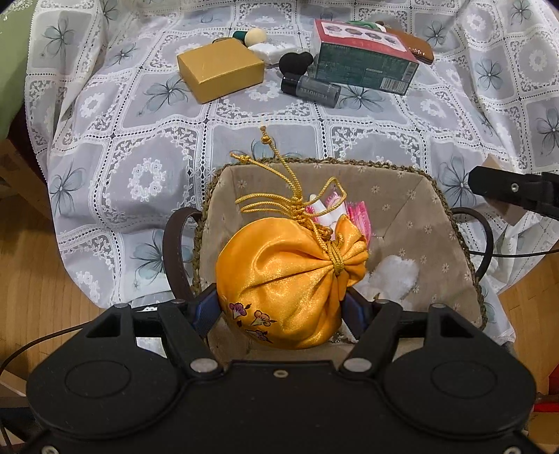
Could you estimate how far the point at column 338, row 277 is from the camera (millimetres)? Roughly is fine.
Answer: Around 123 mm.
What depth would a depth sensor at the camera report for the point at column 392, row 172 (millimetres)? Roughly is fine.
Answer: Around 244 mm.
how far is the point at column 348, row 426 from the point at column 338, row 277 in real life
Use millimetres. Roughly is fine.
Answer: Around 86 mm.
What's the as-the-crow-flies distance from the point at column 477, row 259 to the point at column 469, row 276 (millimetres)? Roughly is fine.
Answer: Around 143 mm.
